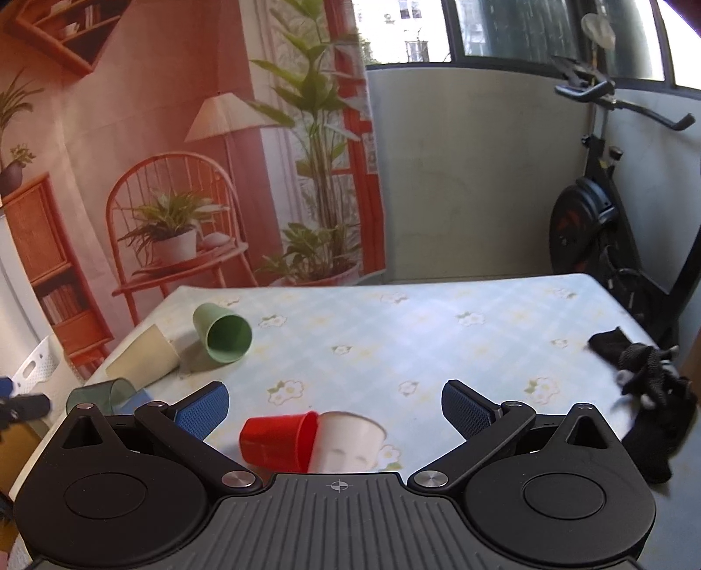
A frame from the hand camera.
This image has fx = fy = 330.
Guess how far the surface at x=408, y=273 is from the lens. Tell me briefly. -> About 1510 mm.
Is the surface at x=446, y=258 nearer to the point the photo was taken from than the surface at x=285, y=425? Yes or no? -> no
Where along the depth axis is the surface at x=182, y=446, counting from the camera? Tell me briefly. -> Depth: 67 mm.
